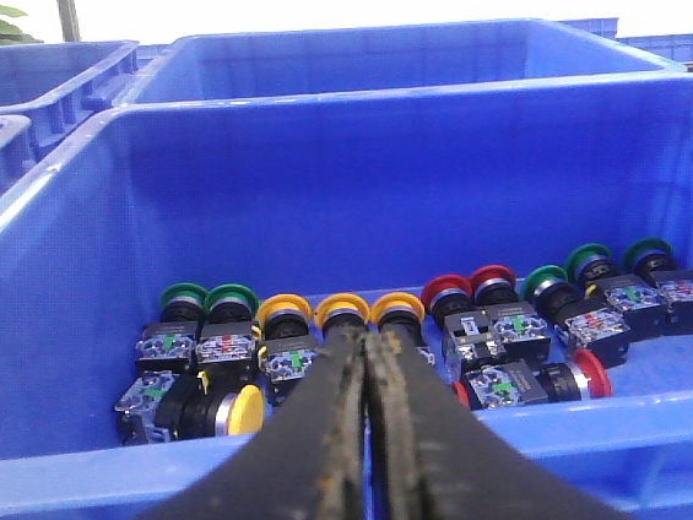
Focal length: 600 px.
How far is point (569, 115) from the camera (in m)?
0.432
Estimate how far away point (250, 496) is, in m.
0.064
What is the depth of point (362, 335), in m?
0.116
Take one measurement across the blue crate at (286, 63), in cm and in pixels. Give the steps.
Real span ~ 42.3 cm
Opposite edges: (143, 71), (616, 45)
Span in the image = sqrt((616 - 143)**2 + (71 - 45)**2) = 474 px
